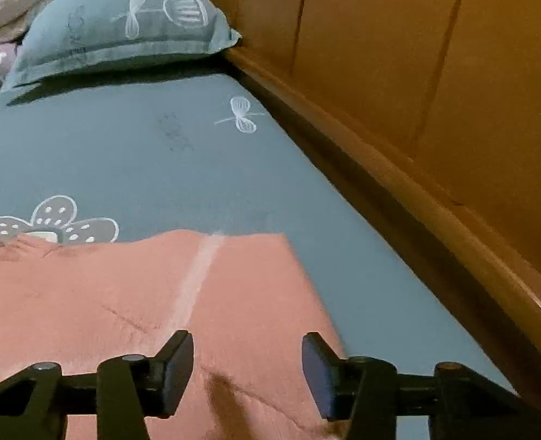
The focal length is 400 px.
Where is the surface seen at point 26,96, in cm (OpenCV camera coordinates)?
(-44.1, -23.5, 61.1)

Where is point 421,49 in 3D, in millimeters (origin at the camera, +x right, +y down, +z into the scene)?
(128, -144, 300)

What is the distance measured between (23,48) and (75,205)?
460mm

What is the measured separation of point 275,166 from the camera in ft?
1.451

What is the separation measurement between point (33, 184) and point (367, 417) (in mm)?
429

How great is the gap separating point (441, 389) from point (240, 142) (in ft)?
1.438

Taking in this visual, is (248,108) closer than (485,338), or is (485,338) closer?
(485,338)

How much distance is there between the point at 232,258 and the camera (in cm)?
25.1

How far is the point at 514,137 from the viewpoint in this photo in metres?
0.229

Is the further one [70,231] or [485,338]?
[70,231]

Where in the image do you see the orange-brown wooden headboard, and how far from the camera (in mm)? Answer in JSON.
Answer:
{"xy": [507, 65], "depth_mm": 227}

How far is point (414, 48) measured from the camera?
307mm

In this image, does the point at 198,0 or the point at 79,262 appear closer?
the point at 79,262

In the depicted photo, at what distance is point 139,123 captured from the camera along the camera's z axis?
519 millimetres

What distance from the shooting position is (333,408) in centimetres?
8.4

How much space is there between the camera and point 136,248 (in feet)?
0.854

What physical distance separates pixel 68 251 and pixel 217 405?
0.176 metres

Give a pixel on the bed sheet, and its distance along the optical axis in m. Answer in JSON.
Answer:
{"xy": [175, 134], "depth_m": 0.497}

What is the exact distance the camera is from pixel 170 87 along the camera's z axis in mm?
640
